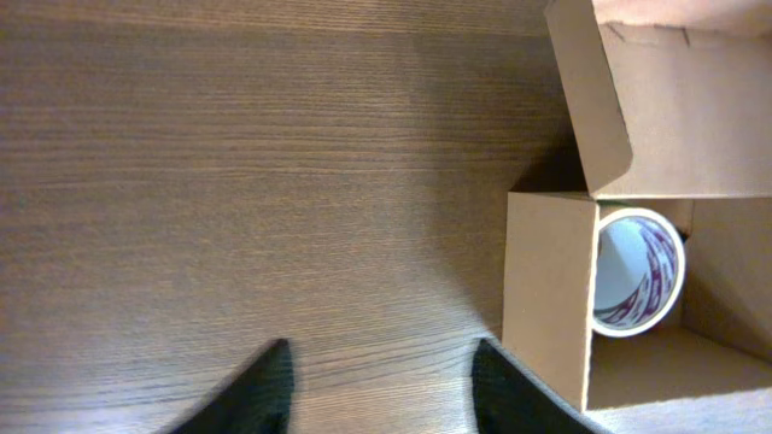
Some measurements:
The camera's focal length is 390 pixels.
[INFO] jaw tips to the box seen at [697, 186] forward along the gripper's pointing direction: 15.4 cm
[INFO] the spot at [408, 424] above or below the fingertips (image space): below
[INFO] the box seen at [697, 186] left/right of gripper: right
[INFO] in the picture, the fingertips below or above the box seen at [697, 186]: below
